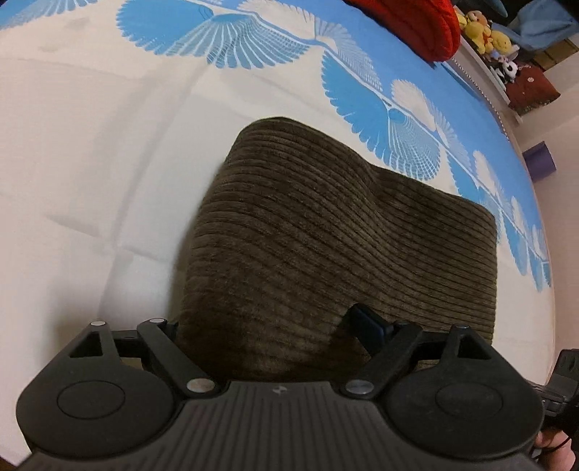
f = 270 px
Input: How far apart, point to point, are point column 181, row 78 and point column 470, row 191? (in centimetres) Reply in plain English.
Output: Approximately 55.0 cm.
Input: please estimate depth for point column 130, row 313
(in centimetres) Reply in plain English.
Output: The camera is 15.0 cm from point column 130, row 313.
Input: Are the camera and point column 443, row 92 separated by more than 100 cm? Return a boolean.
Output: false
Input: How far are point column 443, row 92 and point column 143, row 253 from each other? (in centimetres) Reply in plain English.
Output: Close to 84.8 cm.
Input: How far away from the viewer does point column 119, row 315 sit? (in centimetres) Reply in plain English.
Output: Roughly 14.6 cm.
